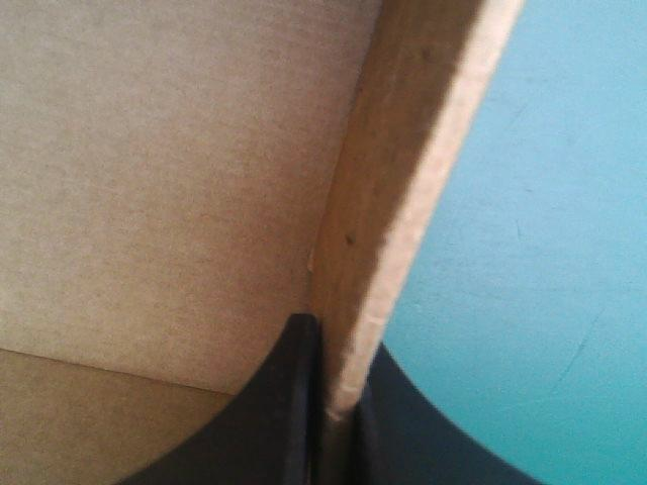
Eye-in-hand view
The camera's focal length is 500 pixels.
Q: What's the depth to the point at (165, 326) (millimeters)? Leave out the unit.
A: 181
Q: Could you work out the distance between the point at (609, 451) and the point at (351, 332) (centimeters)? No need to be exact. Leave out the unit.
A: 19
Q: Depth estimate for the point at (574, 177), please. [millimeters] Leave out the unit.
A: 184
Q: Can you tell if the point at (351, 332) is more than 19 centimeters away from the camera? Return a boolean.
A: false
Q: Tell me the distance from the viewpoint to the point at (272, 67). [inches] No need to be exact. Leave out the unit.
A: 6
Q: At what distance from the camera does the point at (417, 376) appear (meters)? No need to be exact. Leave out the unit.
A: 0.20
